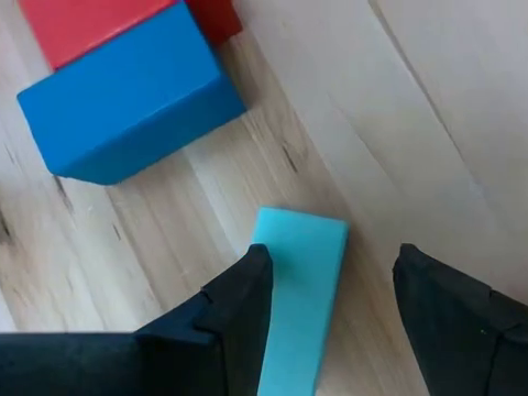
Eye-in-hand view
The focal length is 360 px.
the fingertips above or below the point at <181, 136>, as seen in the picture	Below.
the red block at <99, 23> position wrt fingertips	Left: 7.2 cm, up: 7.0 cm and forward: 2.4 cm.
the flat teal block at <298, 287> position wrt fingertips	Left: 1.0 cm, down: 0.7 cm and back: 0.2 cm.
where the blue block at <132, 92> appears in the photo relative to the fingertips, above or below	Above.
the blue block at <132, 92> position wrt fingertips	Left: 6.0 cm, up: 5.0 cm and forward: 1.4 cm.
